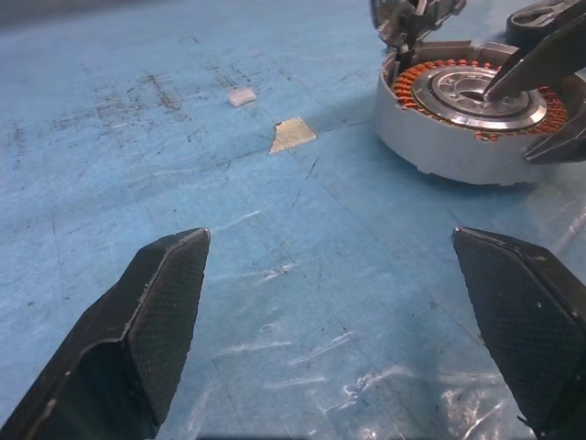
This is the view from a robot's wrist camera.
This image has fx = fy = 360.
Please identify which of the point at x=223, y=362 and the point at x=158, y=117 is nearest the camera.
The point at x=223, y=362.
Now find how far the point at x=158, y=117 is from the white chip at pixel x=241, y=94. No need to be exact.
Approx. 53 mm.
Is the white chip at pixel x=241, y=94 nearer than 100 mm to the camera or not? Yes or no?
No.
Estimate the distance between the camera and the point at x=526, y=389. No need to be exact.
Approx. 70 mm.
